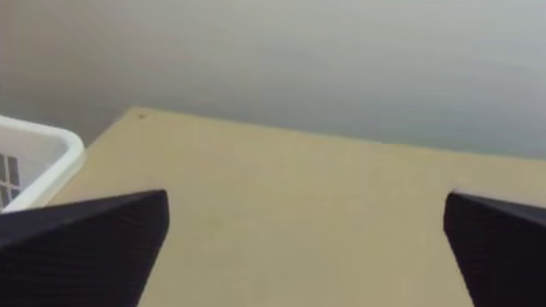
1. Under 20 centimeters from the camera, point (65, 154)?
No.
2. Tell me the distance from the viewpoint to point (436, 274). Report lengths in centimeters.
35.1 centimeters.
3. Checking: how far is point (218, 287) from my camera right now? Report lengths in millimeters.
328 millimeters.
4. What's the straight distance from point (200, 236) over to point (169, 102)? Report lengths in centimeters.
40.1 centimeters.
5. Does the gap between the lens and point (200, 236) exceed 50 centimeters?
No.
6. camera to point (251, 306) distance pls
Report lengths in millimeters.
314 millimeters.
